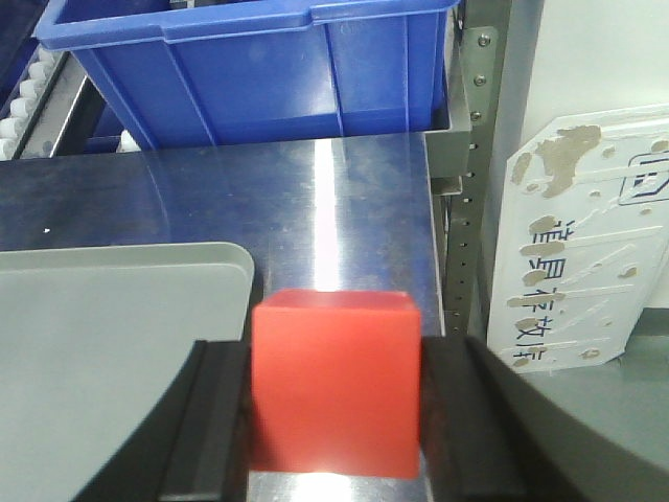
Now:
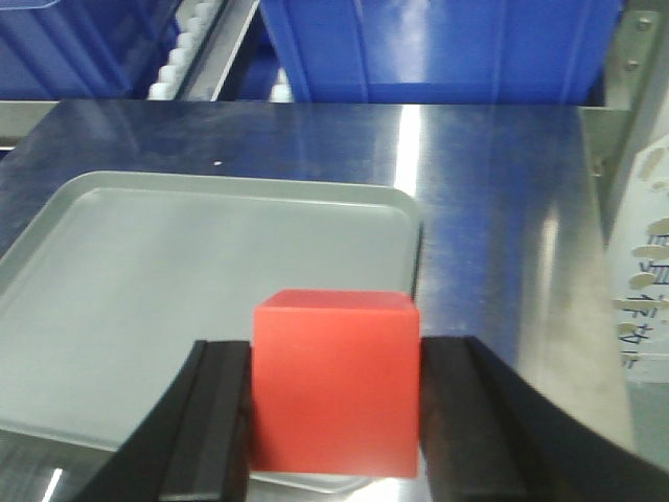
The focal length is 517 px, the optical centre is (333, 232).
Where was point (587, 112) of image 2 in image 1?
[431, 137]
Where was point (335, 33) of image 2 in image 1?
[159, 79]
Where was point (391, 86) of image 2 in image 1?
[237, 125]
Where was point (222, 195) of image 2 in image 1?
[47, 268]
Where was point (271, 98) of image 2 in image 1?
[119, 147]
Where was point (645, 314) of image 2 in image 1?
[543, 307]
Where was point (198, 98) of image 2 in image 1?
[34, 155]
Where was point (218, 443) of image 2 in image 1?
on the gripper
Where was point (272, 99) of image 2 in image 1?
[120, 149]
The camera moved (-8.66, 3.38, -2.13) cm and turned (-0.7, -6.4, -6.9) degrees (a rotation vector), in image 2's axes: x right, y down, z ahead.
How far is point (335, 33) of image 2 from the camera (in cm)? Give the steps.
Match in image 1: (159, 79)
Lens distortion: small
With the camera's turn undone = (159, 79) rotated by (0.7, 6.4, 6.9) degrees = (240, 61)
Parallax in x = 240 - 335 = -95 px
Pixels from centre = 240 - 333 = -93 px
Depth = (focal length * move right - pixels from centre * move ahead) / parallax = (517 * (-8.66) - (-93) * (-2.13)) / (-95) = (-4477.22 - 198.09) / (-95) = -4675.31 / (-95) = 49.2 cm
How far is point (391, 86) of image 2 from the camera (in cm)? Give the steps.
Match in image 1: (237, 125)
Lens distortion: small
With the camera's turn undone = (237, 125) rotated by (0.7, 6.4, 6.9) degrees = (309, 113)
Parallax in x = 309 - 391 = -82 px
Pixels from centre = 309 - 333 = -24 px
Depth = (focal length * move right - pixels from centre * move ahead) / parallax = (517 * (-8.66) - (-24) * (-2.13)) / (-82) = (-4477.22 - 51.12) / (-82) = -4528.34 / (-82) = 55.2 cm
